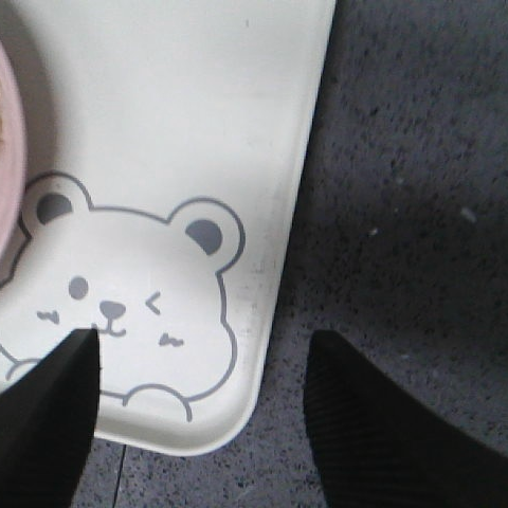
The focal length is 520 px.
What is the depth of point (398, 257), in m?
0.220
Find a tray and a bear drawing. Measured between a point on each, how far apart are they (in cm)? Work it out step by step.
Tray: at (167, 108), depth ~ 23.0 cm
Bear drawing: at (129, 274), depth ~ 23.5 cm
Difference in the image plane ~ 7.5 cm
Depth difference = 23.5 - 23.0 = 0.5 cm
Straight-line distance = sqrt(difference in the image plane**2 + depth difference**2) = sqrt(7.5**2 + 0.5**2) = 7.5 cm
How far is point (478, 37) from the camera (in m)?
0.209
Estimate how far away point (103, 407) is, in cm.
23.8
